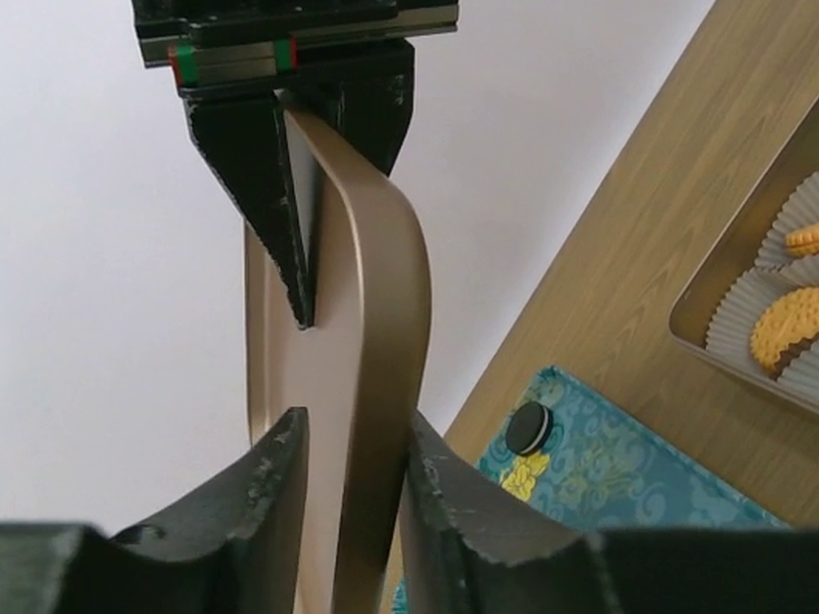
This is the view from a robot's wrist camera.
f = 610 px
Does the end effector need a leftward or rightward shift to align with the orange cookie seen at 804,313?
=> Confirmed: right.
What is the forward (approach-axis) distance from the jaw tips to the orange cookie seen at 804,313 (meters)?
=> 0.129 m or so.
